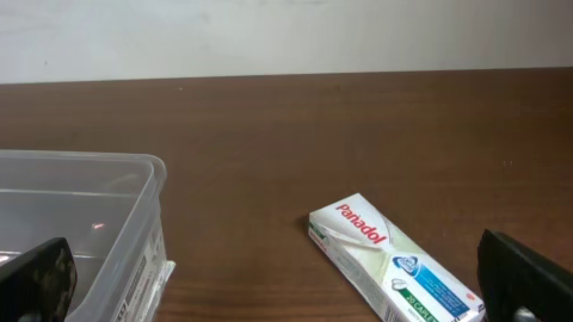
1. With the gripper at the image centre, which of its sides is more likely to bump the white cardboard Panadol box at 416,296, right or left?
Right.
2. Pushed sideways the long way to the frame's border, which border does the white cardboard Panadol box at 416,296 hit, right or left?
Left.
